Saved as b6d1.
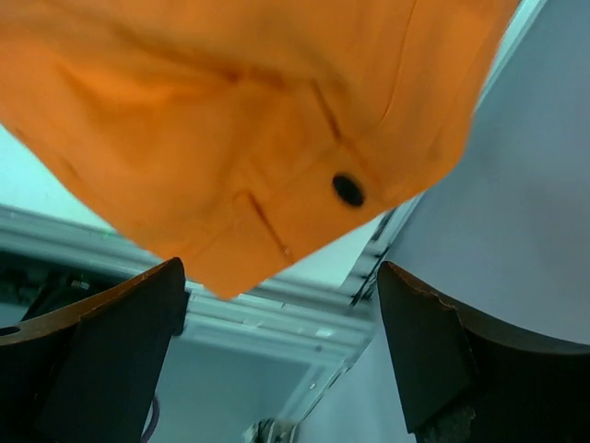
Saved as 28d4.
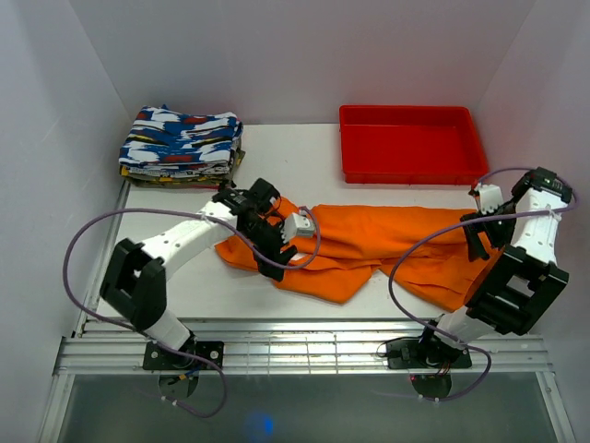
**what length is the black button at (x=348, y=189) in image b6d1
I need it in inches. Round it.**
1 inch

